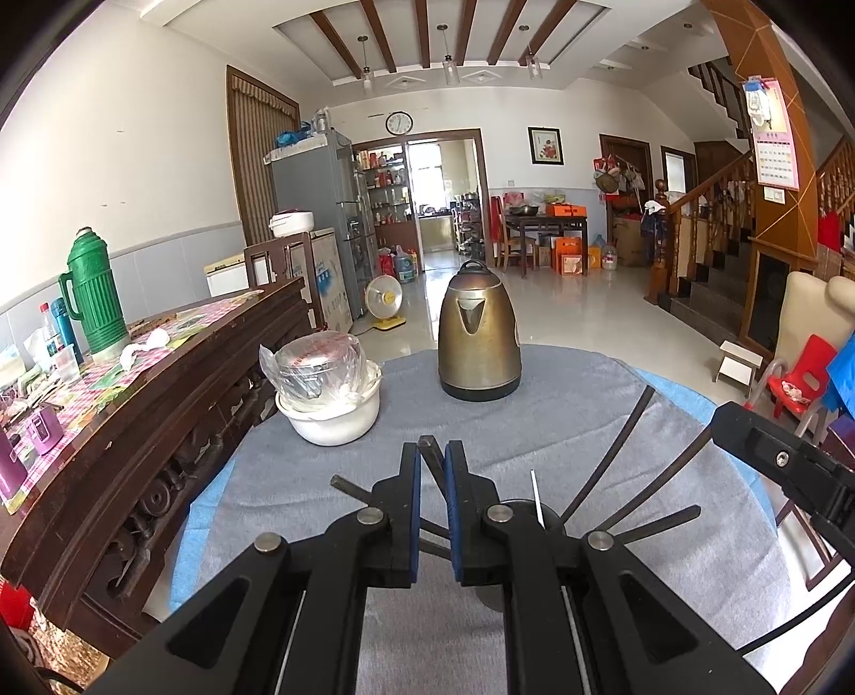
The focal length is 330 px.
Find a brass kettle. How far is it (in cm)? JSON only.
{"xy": [479, 342], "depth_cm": 52.5}
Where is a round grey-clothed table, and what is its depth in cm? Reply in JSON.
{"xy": [668, 562], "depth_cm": 23.4}
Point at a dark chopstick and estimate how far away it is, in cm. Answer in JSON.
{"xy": [428, 445], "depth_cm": 12.7}
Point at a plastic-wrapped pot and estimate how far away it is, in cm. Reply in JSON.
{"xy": [326, 391], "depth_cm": 45.0}
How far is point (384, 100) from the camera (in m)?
3.284
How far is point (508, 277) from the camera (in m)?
3.703
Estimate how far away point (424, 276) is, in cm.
416.7
